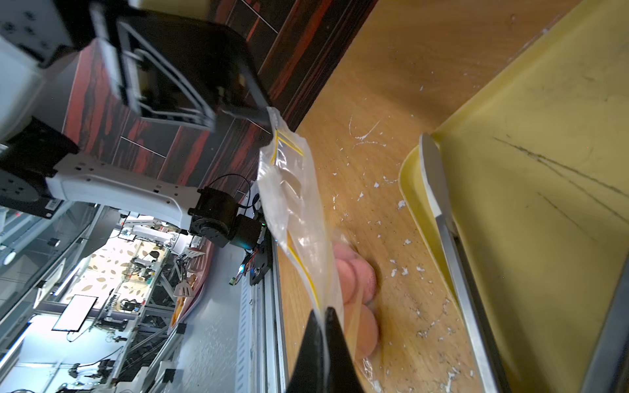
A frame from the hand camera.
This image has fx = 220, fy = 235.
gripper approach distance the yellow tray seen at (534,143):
94 millimetres
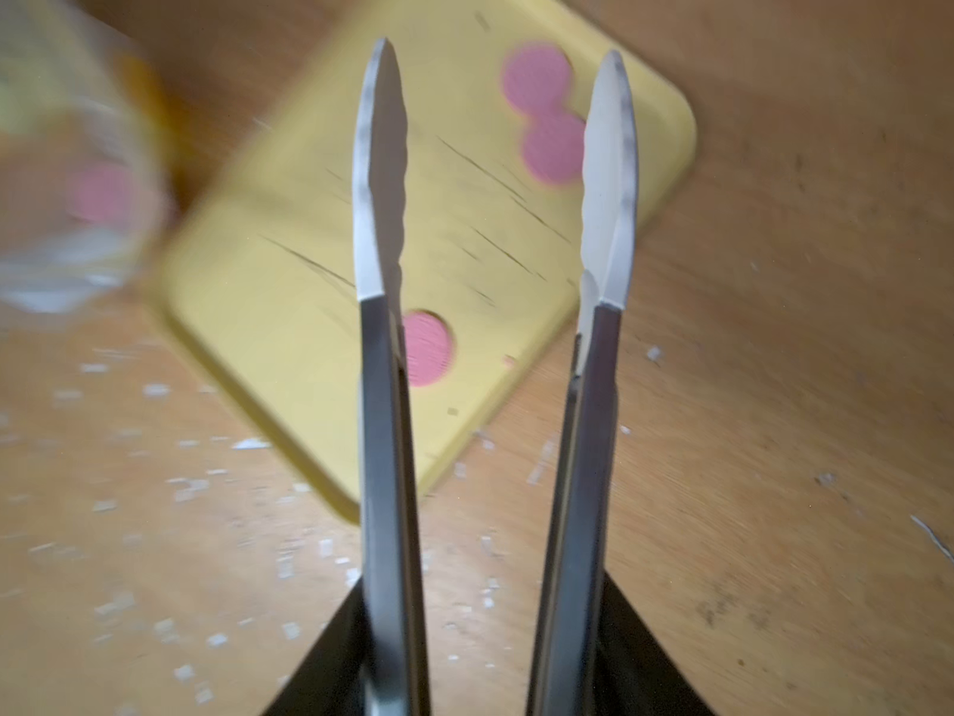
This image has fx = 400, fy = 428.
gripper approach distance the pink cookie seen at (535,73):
229 millimetres
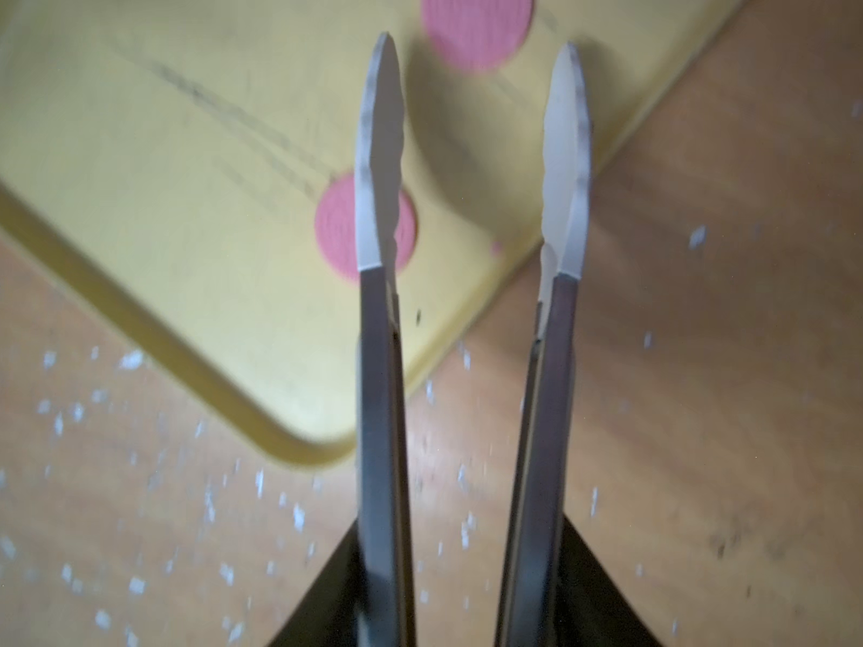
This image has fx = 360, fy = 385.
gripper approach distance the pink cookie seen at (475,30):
110 millimetres
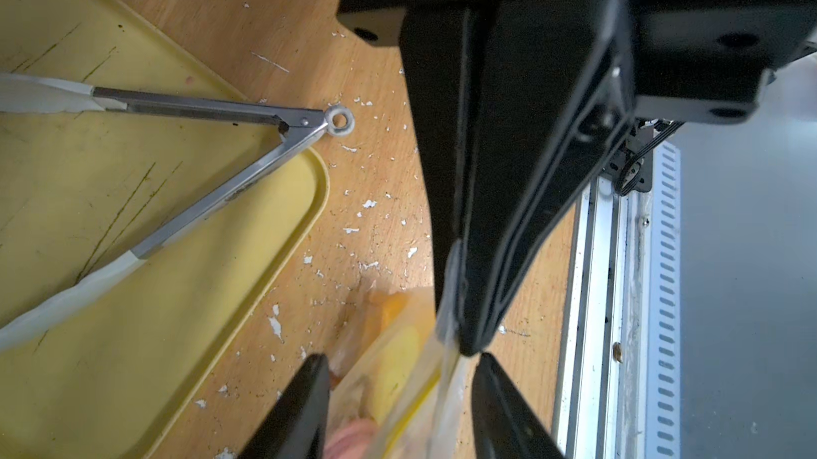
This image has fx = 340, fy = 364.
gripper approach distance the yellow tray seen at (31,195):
114 millimetres
